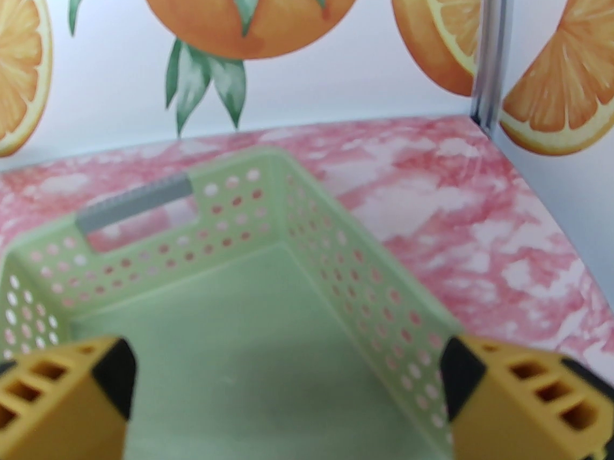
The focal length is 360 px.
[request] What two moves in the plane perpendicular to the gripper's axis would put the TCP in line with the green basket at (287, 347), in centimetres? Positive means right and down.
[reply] [-0.3, 9.5]
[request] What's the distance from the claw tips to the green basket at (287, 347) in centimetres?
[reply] 12.6
